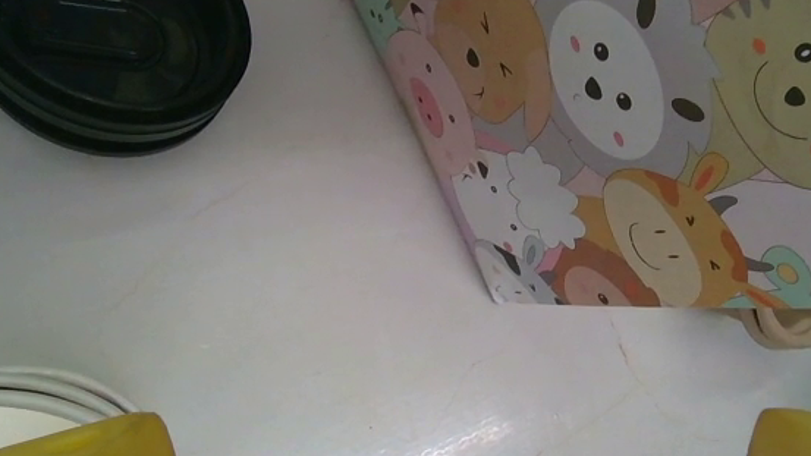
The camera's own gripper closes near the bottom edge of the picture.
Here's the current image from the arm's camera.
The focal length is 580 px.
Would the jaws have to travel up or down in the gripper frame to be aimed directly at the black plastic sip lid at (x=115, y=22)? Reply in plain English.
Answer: It's up.
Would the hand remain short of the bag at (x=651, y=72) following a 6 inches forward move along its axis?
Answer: no
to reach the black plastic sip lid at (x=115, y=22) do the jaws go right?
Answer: no
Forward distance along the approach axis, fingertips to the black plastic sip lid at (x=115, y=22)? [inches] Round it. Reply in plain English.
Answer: 6 inches forward.
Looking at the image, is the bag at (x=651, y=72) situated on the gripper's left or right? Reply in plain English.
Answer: right
